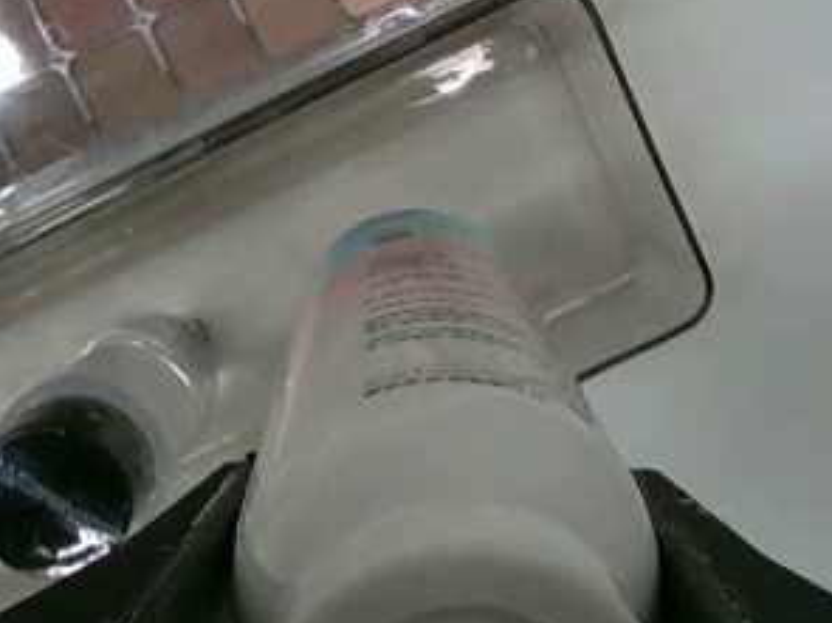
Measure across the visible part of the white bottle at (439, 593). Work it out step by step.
True span ≈ 4.1 cm
Edge pixels: (235, 597), (652, 589)
Apparent span = √((652 - 235)² + (597 - 589)²) = 417 px
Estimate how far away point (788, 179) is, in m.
0.289
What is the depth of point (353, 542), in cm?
9.9
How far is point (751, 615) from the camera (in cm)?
9.1
